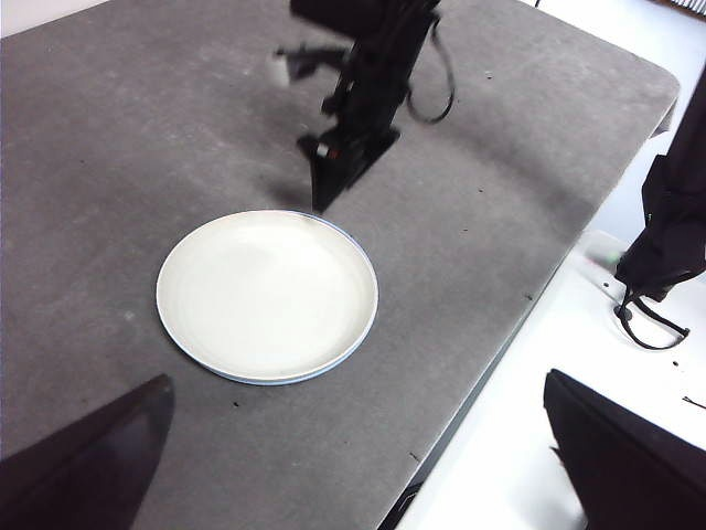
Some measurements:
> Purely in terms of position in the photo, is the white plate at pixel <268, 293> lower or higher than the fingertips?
Higher.
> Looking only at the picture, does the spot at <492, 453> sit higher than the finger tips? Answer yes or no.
No.
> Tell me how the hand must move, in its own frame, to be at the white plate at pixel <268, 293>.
9.4 centimetres to the left / 13.1 centimetres down / 35.6 centimetres forward.
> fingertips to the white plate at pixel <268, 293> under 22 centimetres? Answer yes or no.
No.
